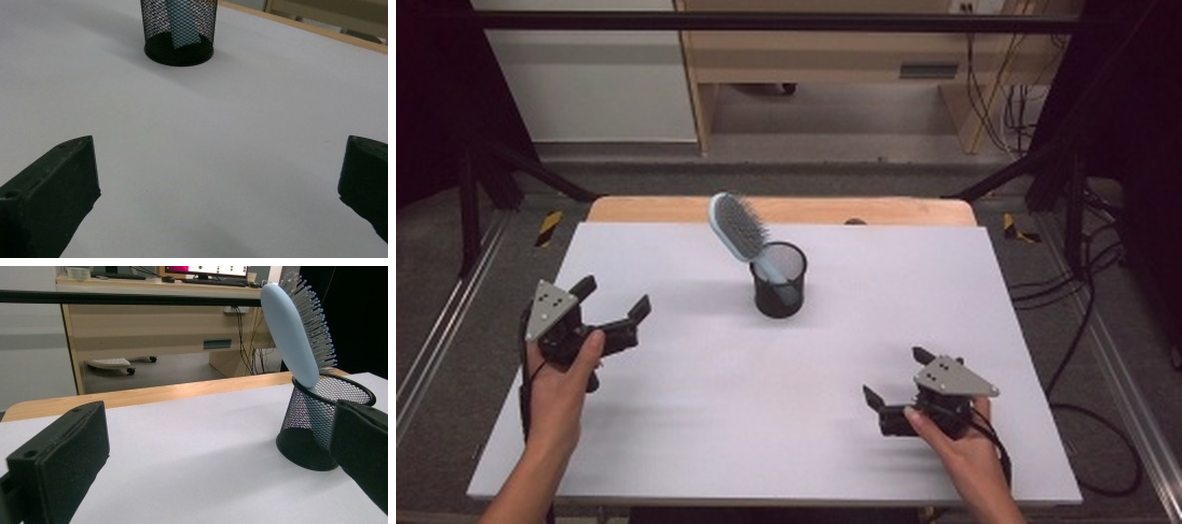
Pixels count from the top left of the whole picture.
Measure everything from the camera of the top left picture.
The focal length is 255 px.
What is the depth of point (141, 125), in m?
0.207
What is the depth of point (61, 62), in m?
0.274
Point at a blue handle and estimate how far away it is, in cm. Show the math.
Pixel: (177, 15)
Edges: (169, 19), (193, 13)
Span in pixels = √((193 - 169)² + (19 - 13)²) = 25 px
Physical span ≈ 2.4 cm
Depth = focal length · physical span / span in pixels = 255 · 2.4 / 25 = 24.5 cm
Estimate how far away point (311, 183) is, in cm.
17.5
